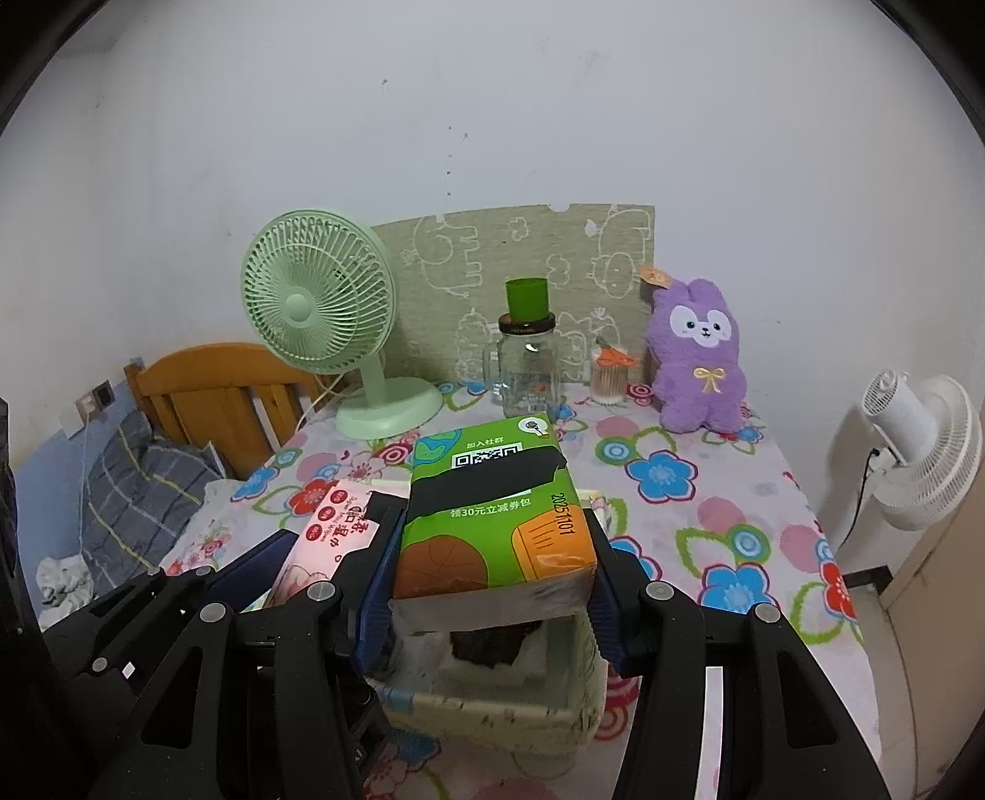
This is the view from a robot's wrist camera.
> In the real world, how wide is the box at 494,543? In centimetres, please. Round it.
Probably around 5 cm.
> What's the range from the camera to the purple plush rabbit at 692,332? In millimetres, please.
The depth is 430 mm.
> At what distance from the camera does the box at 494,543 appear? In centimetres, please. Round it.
Its depth is about 9 cm.
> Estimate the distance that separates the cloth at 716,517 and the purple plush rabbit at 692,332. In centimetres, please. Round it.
Close to 24 cm.
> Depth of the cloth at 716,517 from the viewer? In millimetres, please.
About 316 mm.
